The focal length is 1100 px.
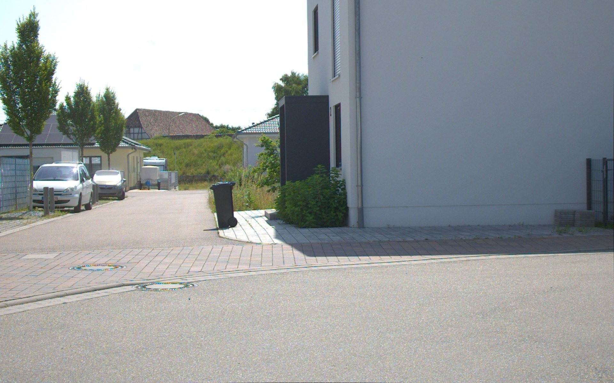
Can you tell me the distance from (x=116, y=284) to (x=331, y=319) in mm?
3660

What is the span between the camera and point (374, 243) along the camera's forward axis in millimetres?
18344

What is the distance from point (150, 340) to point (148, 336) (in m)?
0.16

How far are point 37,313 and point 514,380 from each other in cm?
536

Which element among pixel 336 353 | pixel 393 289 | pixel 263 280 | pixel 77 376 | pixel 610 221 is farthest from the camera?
pixel 610 221

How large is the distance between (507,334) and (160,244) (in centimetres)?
982

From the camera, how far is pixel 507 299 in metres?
12.2

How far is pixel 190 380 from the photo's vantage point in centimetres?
778

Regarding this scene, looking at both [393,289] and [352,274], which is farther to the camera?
[352,274]

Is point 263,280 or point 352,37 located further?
point 352,37

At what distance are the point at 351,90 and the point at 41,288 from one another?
35.5ft

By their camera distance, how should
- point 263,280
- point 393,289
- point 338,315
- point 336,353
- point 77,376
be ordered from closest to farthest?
point 77,376, point 336,353, point 338,315, point 393,289, point 263,280

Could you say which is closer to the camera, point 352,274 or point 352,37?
point 352,274

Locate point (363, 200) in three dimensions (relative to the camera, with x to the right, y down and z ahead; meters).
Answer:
(1.14, 0.25, 21.41)

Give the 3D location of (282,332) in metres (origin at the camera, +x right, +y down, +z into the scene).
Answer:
(-0.20, 1.31, 9.92)

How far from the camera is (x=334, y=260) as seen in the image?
16143 mm

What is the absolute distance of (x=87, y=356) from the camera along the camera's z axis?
8.64 metres

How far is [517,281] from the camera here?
13.7 metres

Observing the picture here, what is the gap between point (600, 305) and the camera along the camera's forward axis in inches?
458

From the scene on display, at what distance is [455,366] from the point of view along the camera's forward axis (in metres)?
8.39

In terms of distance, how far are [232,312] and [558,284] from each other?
4.40 meters

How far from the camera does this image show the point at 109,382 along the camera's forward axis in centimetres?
765

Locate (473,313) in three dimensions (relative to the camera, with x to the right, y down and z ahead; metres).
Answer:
(1.70, 1.27, 11.04)
